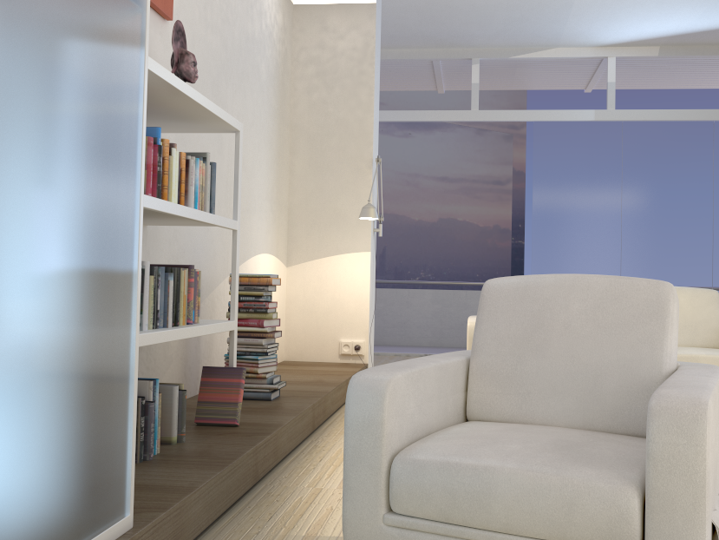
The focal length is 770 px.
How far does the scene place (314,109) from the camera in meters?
6.49

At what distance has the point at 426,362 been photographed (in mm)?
2331

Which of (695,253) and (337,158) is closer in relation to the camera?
(337,158)

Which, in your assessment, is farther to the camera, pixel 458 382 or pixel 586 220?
pixel 586 220

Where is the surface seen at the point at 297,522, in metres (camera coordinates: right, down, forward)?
(-0.21, 0.85, 2.63)

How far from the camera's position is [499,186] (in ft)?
51.1

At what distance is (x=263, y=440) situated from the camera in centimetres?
318

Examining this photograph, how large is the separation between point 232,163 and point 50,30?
11.2 ft

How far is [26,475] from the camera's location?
1.55m

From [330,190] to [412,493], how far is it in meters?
4.66

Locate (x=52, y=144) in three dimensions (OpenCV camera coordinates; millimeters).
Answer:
(-635, -260, 1609)

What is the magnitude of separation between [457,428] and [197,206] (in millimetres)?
1532

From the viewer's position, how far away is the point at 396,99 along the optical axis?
582 inches

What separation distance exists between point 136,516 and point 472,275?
13.4 m

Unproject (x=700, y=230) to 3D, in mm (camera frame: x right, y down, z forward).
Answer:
(3814, -442, 8484)

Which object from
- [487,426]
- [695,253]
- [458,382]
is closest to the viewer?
[487,426]

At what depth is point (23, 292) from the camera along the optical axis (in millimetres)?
1521

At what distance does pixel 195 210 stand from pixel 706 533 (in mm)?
2140

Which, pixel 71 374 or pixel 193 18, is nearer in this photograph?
pixel 71 374

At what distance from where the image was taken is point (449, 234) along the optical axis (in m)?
14.9

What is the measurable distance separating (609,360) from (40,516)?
160cm

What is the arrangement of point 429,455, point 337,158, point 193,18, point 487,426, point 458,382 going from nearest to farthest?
point 429,455 < point 487,426 < point 458,382 < point 193,18 < point 337,158

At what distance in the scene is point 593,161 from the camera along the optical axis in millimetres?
8670
